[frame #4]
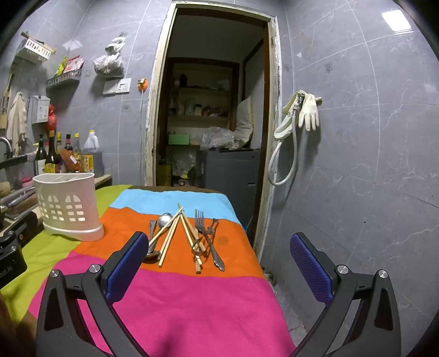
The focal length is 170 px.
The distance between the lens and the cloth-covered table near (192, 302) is 17 centimeters.
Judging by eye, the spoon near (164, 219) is 36 centimeters from the camera.
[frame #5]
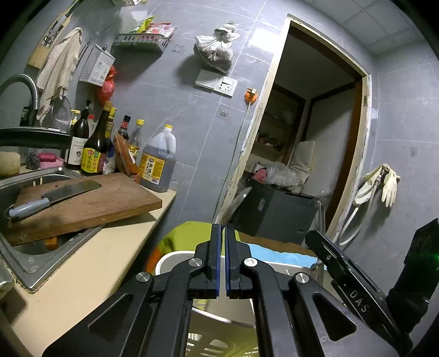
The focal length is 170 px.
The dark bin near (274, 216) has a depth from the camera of 115 centimeters.
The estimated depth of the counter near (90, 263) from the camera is 17 centimeters.
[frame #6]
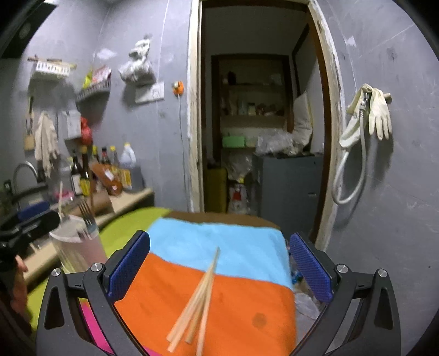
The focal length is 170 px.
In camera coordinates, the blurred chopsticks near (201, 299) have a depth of 23 centimeters.
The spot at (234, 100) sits 185 centimeters from the camera.
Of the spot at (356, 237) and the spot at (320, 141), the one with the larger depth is the spot at (320, 141).
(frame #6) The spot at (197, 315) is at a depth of 20 centimeters.
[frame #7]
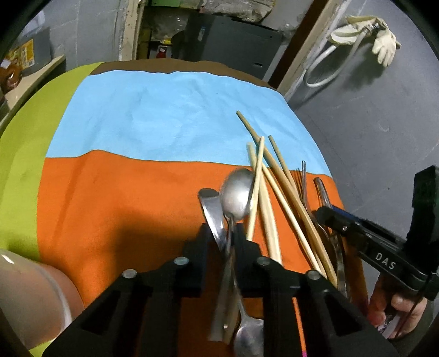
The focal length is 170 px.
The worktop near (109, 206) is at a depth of 10 centimeters.
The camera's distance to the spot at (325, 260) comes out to 13 centimeters.
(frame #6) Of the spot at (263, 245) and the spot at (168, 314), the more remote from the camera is the spot at (263, 245).
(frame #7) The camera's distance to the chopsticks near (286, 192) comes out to 16 centimeters.
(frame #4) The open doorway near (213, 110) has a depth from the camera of 206 centimeters.
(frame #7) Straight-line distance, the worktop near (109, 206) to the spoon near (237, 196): 10 centimeters.
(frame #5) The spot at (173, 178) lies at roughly 69 centimeters from the camera.
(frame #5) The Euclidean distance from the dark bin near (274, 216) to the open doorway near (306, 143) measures 96 centimeters.
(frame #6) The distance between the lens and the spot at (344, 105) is 58 centimeters.
